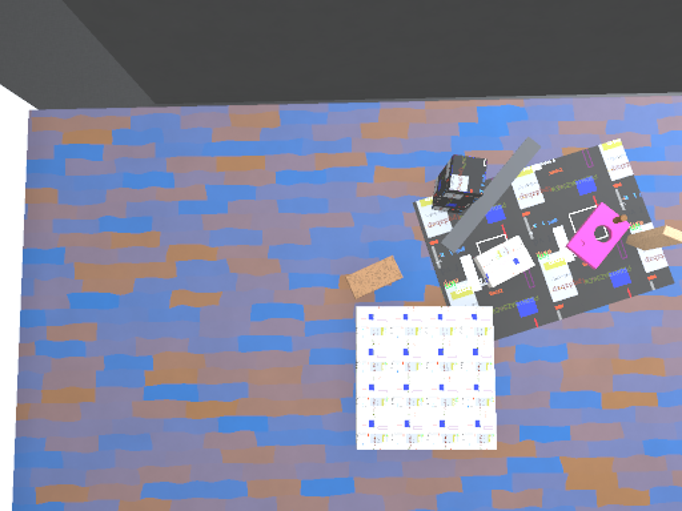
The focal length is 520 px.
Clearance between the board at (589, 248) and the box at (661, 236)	0.010 m
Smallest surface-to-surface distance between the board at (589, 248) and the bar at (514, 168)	0.131 m
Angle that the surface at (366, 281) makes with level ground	0°
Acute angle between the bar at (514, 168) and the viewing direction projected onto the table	40°
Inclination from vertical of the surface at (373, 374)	90°
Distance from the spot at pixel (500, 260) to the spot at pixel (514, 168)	0.158 m
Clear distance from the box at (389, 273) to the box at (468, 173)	0.101 m
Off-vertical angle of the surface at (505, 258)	90°
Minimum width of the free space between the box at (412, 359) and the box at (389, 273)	0.012 m
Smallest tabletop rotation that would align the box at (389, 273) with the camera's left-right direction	24°
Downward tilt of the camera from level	84°
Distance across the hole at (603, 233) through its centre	0.029 m
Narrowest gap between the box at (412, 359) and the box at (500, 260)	0.031 m
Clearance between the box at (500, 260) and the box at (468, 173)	0.074 m
